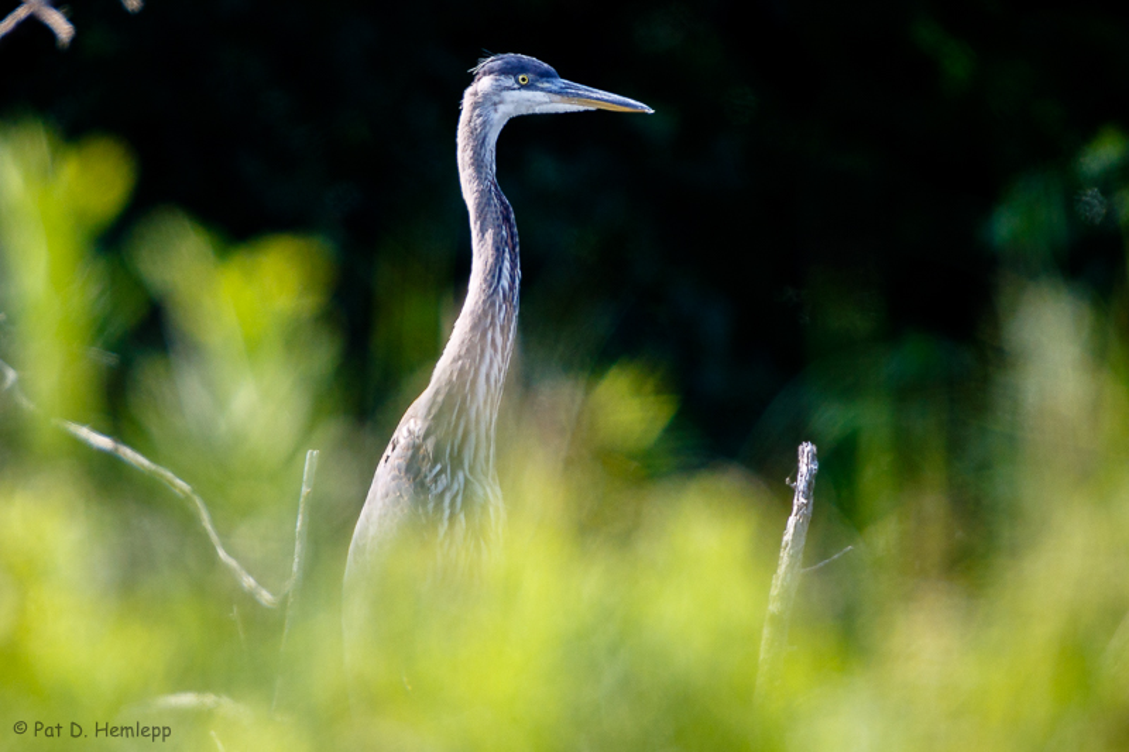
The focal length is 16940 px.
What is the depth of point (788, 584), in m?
11.78
